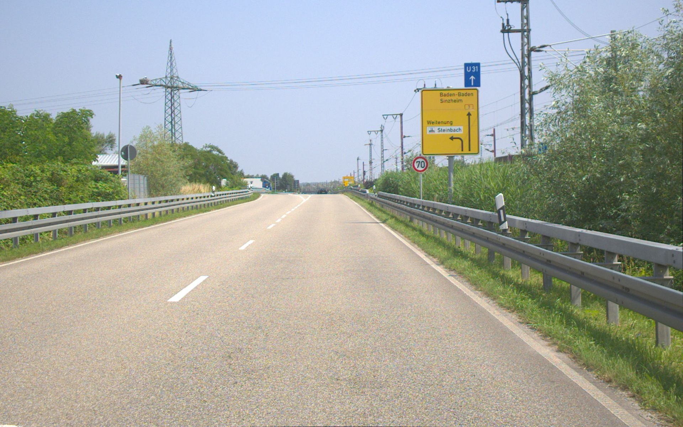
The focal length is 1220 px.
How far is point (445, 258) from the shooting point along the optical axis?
22176 millimetres

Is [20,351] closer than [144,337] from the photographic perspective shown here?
Yes

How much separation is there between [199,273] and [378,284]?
3.31 metres

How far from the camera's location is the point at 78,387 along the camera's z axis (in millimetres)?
8836

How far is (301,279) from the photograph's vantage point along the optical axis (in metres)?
17.5

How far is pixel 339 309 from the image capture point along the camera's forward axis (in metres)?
14.1

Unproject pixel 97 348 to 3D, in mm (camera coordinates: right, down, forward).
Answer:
(-2140, 1227, 10778)

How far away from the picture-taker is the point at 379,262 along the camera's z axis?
70.1ft

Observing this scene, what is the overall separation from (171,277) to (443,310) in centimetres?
568

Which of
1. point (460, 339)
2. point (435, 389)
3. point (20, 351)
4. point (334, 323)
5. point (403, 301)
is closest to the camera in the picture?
point (435, 389)

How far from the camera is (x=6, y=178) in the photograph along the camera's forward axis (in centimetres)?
2945

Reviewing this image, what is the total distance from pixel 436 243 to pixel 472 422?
61.2 ft

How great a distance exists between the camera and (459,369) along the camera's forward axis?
9.61 meters

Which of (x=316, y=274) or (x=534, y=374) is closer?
(x=534, y=374)

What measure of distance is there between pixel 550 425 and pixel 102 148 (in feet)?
124

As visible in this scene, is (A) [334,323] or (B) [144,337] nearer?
(B) [144,337]

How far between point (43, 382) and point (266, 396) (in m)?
1.84

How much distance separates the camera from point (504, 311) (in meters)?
13.7

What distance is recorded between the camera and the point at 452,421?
772 cm

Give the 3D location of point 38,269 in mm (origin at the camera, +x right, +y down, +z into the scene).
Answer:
(-4891, 968, 19831)

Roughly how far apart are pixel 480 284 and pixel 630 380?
8.08m

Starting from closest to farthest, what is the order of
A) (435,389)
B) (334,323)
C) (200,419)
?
(200,419) → (435,389) → (334,323)

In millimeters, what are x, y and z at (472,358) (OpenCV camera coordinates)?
(1115, 1248, 10222)
